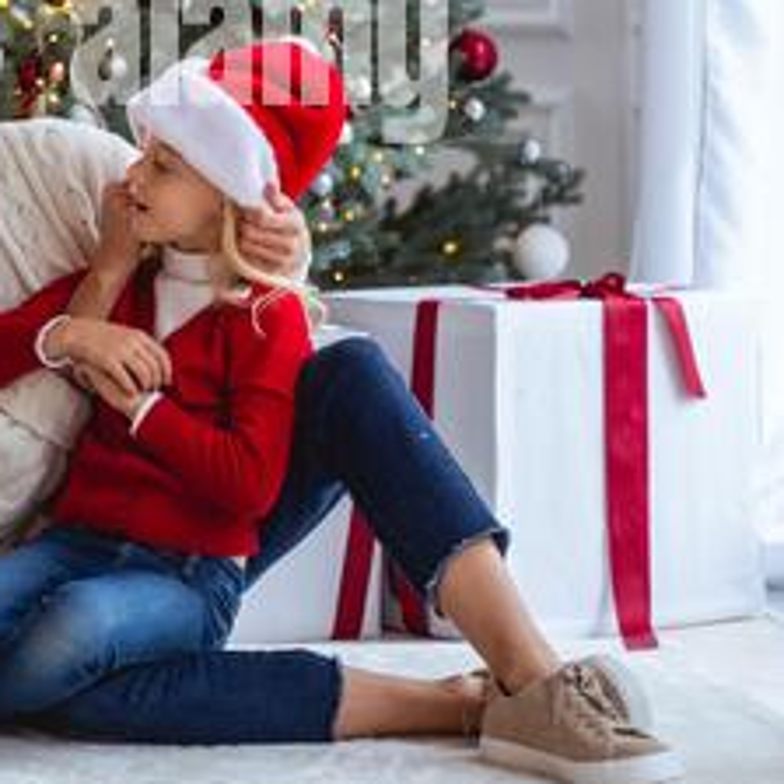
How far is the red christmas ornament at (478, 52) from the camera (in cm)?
374.9
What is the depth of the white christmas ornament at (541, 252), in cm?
377.3
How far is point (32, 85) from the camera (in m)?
3.38
